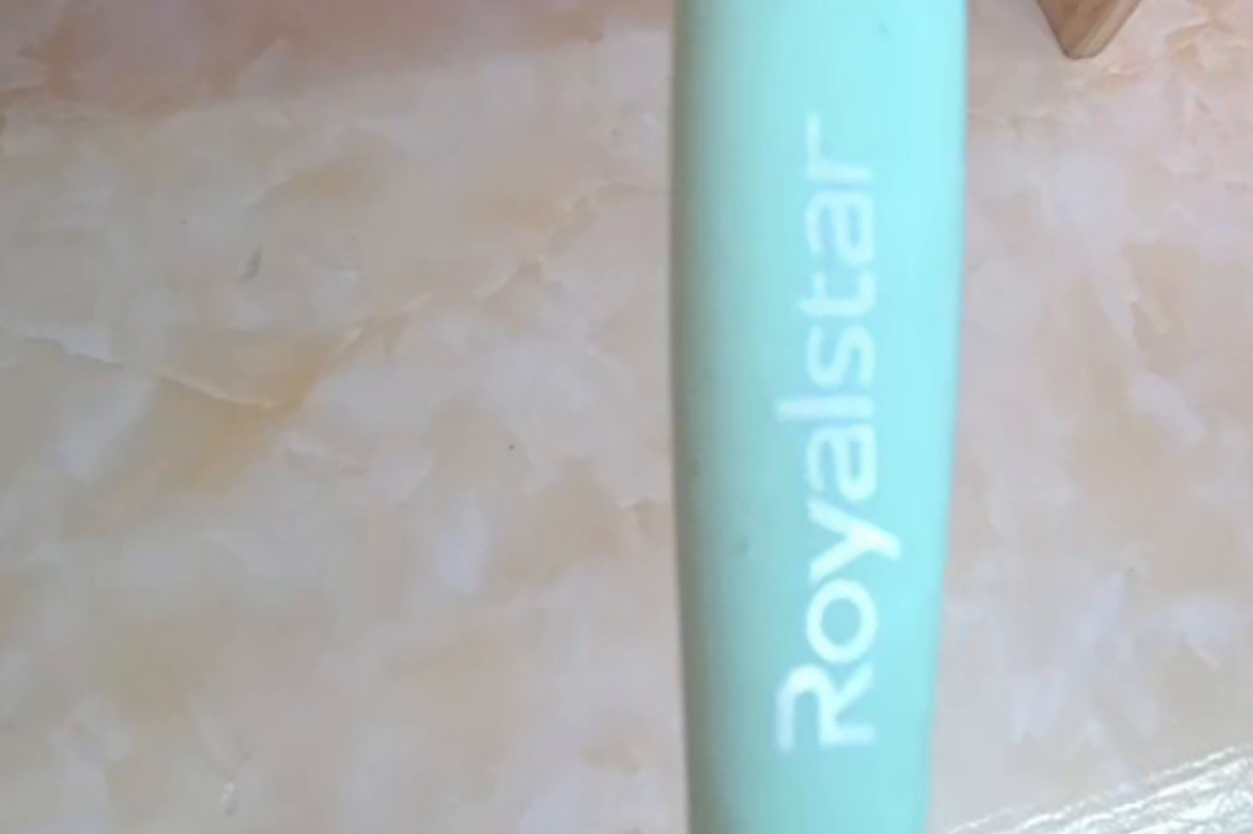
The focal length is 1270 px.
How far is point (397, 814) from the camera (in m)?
0.265
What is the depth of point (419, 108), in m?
0.334
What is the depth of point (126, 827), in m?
0.251
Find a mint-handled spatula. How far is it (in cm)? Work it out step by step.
Position in the image: (816, 19)
Endpoints: (677, 506), (948, 506)
Size in pixels = 948 - 677 = 271 px
Real size ≈ 1.6 cm
Depth = focal length × real size / size in pixels = 1270 × 1.6 / 271 = 7.5 cm
